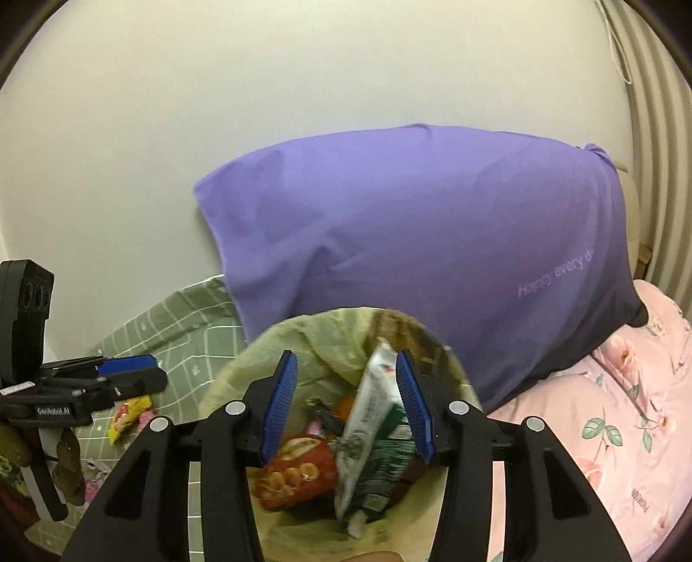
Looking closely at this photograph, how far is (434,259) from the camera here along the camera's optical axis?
1.086ft

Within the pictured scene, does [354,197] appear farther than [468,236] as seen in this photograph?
No

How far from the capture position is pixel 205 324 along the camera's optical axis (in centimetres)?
39.5

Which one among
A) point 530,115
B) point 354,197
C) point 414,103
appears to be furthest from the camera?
point 530,115

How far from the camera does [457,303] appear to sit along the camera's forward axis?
1.185ft

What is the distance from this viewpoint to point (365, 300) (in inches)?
12.74

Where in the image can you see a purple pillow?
(411, 225)

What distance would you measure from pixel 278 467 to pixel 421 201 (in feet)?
1.097

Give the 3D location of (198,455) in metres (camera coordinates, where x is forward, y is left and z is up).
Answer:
(0.061, 0.045, -0.051)

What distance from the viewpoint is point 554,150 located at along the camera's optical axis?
40.7 centimetres

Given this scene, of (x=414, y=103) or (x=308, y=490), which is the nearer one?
(x=308, y=490)

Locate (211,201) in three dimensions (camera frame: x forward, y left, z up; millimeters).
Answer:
(323, 186, 123)

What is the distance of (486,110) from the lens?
0.403 meters

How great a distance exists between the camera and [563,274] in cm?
41.1

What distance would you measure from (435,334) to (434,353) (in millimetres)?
183

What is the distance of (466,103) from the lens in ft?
1.274

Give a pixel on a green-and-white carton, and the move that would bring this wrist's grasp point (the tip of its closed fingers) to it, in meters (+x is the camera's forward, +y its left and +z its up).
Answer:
[372, 445], offset (0.028, -0.017, -0.068)

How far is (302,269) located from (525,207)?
1.212 feet

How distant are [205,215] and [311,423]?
0.992 ft

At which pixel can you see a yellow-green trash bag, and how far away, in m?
(242, 376), 0.234 m

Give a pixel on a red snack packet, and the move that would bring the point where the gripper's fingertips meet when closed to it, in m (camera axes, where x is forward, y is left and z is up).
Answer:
(298, 471), offset (0.061, 0.042, -0.120)
